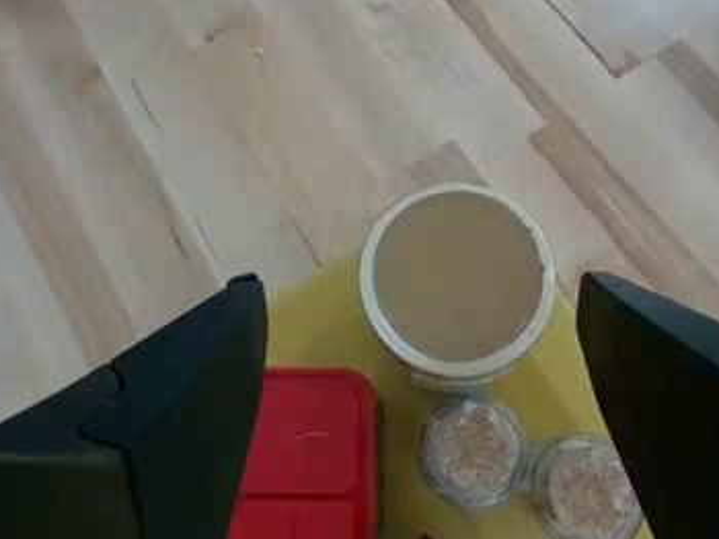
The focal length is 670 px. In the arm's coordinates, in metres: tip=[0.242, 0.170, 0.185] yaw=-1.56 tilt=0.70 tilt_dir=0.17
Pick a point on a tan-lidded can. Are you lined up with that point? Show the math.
Tan-lidded can: at (459, 284)
Where the gripper would land if it went straight down: (450, 363)
Error right in the picture ≈ 0.003 m
Error up in the picture ≈ 0.022 m
Picture right, in the arm's axes = (cos(yaw), sin(yaw)) = (cos(-1.56), sin(-1.56)) = (0.011, -1.000)
Picture up, in the arm's axes = (-sin(yaw), cos(yaw)) = (1.000, 0.011)
Move = error right * picture right + error up * picture up = 0.003 * (0.011, -1.000) + 0.022 * (1.000, 0.011) = (0.022, -0.003) m
Goal = tip + move = (0.242, 0.170) + (0.022, -0.003) = (0.264, 0.167) m
Length of the move = sqrt(0.022^2 + (-0.003)^2) = 0.022 m
Lined up (within 0.02 m)? 0.022 >= 0.02, so no
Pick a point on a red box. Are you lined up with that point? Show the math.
Red box: at (307, 451)
Where the gripper would land if it went straight down: (450, 363)
Error right in the picture ≈ -0.046 m
Error up in the picture ≈ -0.025 m
Picture right, in the arm's axes = (cos(yaw), sin(yaw)) = (cos(-1.56), sin(-1.56)) = (0.011, -1.000)
Picture up, in the arm's axes = (-sin(yaw), cos(yaw)) = (1.000, 0.011)
Move = error right * picture right + error up * picture up = -0.046 * (0.011, -1.000) + (-0.025) * (1.000, 0.011) = (-0.026, 0.046) m
Goal = tip + move = (0.242, 0.170) + (-0.026, 0.046) = (0.216, 0.216) m
Length of the move = sqrt((-0.026)^2 + 0.046^2) = 0.053 m
Lined up (within 0.02 m)? 0.053 >= 0.02, so no
